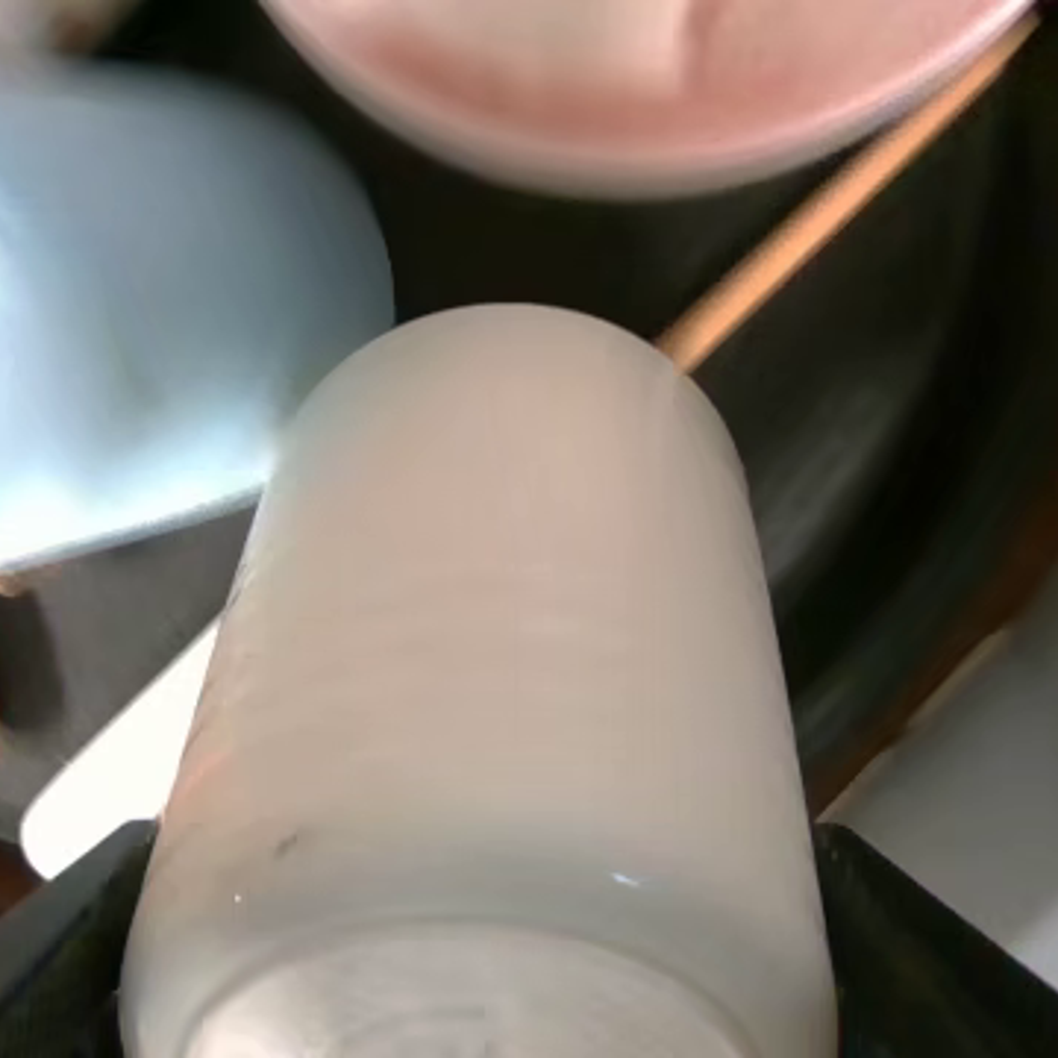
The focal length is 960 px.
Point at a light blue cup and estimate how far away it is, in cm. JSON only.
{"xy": [45, 283], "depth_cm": 10.0}
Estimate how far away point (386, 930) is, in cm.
6.5
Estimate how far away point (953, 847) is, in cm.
15.9
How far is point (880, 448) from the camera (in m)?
0.168
